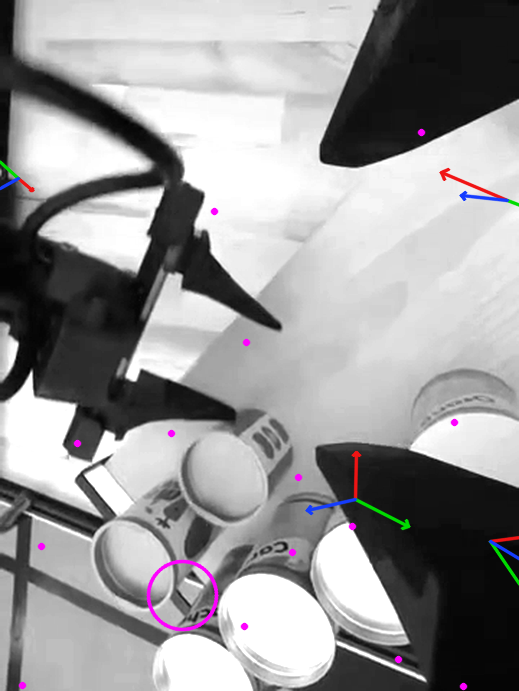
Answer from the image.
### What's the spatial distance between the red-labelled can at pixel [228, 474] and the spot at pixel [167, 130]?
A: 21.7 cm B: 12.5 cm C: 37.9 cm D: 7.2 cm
C

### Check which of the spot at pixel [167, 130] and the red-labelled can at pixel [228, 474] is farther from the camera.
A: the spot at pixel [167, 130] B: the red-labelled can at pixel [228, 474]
A

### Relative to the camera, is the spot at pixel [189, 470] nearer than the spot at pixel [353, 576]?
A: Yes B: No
B

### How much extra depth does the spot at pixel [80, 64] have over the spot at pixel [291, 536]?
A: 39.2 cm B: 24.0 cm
B

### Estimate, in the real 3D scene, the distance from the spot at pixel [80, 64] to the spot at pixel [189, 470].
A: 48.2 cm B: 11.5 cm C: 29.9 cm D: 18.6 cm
A

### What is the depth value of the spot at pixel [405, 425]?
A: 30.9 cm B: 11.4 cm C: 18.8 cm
A

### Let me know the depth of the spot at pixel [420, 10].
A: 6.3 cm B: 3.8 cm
A

